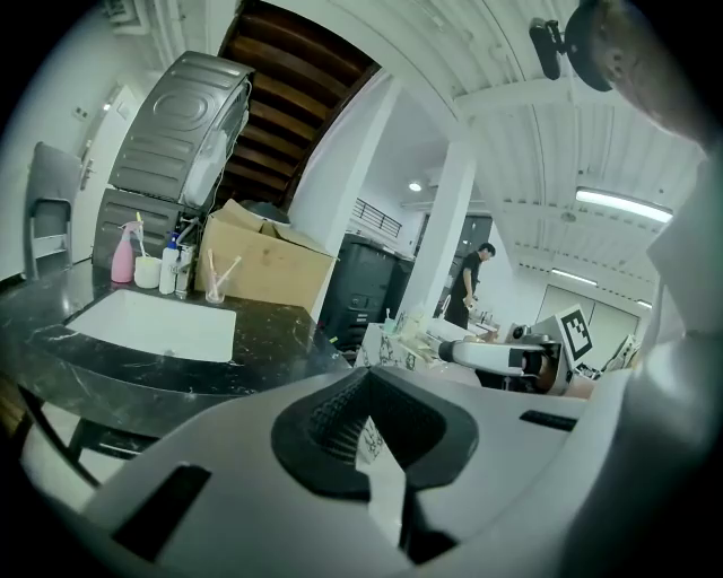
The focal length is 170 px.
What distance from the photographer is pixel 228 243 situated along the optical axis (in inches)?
20.24

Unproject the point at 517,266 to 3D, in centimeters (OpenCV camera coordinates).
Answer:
(487.5, -63.1, 432.6)

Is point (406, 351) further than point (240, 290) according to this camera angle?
Yes

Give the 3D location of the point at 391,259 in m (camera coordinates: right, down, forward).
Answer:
(0.233, -0.240, 1.447)

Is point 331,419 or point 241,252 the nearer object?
point 331,419

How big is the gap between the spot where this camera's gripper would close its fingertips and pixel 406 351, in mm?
770

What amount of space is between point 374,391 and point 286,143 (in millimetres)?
2308

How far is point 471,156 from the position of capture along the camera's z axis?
1.247 m

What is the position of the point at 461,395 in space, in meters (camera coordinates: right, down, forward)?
(0.049, 0.055, 0.071)

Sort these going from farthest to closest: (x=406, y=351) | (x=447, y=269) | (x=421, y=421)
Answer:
(x=447, y=269) → (x=406, y=351) → (x=421, y=421)

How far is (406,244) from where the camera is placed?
265.89 inches

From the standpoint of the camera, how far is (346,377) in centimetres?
9.2

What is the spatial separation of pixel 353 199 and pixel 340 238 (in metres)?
0.260

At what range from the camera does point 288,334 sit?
49.4 cm

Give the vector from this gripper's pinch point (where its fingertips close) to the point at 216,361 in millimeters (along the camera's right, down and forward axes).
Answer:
(-309, 100, 156)

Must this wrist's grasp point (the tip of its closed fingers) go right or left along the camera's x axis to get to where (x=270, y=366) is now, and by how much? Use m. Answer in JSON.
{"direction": "left", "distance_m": 0.217}

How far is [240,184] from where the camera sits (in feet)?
5.746

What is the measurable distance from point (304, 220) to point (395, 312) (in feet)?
4.133

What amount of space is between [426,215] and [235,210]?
286.63 inches

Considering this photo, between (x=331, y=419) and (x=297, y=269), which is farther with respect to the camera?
(x=297, y=269)

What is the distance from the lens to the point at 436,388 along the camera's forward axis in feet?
0.263

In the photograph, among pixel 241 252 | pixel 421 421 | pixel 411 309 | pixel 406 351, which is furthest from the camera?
pixel 411 309

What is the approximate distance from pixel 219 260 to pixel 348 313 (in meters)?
0.947

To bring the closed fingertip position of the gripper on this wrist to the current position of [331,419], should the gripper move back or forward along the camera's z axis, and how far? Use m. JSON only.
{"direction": "back", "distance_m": 0.038}

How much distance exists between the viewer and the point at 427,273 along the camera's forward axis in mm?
1384

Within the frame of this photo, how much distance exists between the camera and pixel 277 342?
43.2cm

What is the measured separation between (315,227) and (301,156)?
121.3 cm
